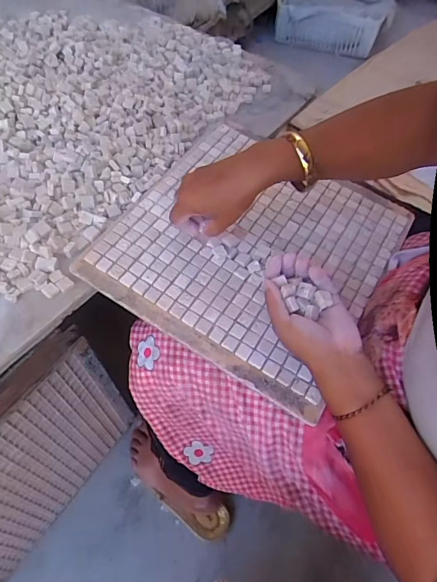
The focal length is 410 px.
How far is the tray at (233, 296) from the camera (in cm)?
51.6
